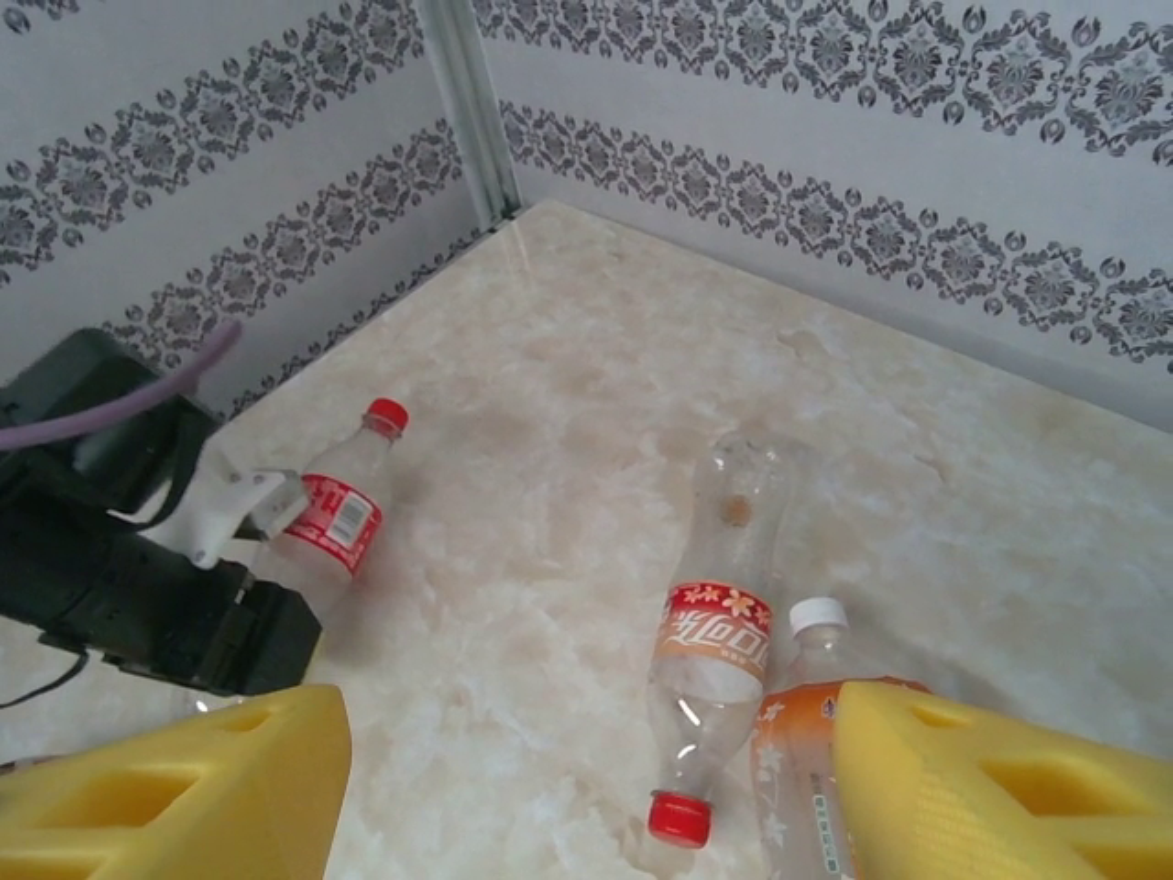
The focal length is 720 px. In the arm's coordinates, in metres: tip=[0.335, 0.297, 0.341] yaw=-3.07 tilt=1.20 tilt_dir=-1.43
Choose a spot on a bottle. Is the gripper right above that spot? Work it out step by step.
Bottle: at (706, 677)
Spot straight below the gripper: below the image
Error right in the image: about 0.015 m
Error up in the image: about 0.131 m
Image right, in the arm's axes = (cos(yaw), sin(yaw)) = (cos(-3.07), sin(-3.07)) = (-0.997, -0.072)
Image up, in the arm's axes = (-sin(yaw), cos(yaw)) = (0.072, -0.997)
Move = error right * image right + error up * image up = 0.015 * (-0.997, -0.072) + 0.131 * (0.072, -0.997) = (-0.006, -0.132) m
Target = tip + move = (0.335, 0.297) + (-0.006, -0.132) = (0.329, 0.165) m
Length of the move = sqrt((-0.006)^2 + (-0.132)^2) = 0.132 m
Lined up (within 0.02 m)? 0.132 >= 0.02, so no
